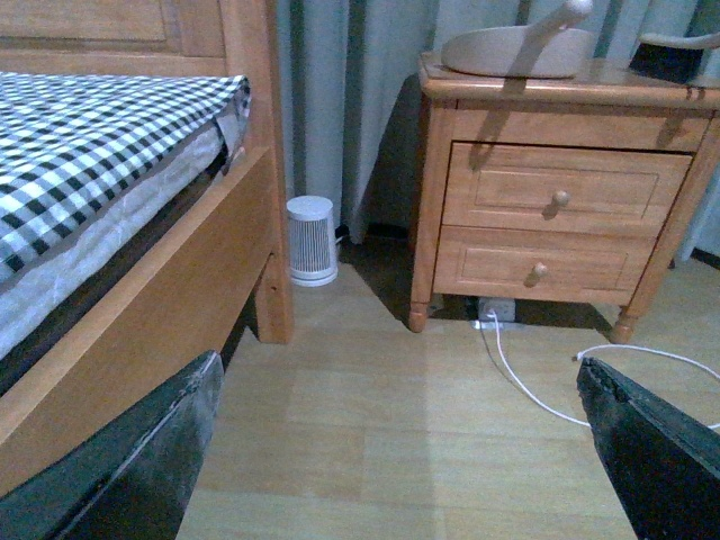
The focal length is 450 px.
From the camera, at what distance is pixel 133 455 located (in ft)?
0.227

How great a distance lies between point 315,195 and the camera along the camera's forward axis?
114.9cm

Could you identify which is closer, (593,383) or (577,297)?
(593,383)

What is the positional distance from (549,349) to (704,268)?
62.2 centimetres

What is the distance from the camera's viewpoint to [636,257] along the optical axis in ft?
2.617

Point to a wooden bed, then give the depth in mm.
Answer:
(125,282), 336 mm

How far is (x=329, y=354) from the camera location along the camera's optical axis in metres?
0.883

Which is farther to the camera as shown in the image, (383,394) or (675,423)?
(383,394)

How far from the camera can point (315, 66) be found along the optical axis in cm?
98.2

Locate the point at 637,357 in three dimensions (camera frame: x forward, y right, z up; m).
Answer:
(0.877, 0.550, -0.161)

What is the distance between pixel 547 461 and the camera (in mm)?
679

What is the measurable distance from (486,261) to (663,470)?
0.792m

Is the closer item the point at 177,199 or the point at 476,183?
the point at 177,199

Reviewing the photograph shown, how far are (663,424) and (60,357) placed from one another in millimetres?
297

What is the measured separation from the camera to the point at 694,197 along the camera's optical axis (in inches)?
28.54

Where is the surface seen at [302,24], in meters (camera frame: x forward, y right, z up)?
(0.950, -0.120, 0.537)

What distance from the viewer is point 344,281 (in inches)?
43.56

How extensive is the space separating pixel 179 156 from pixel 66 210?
178 millimetres
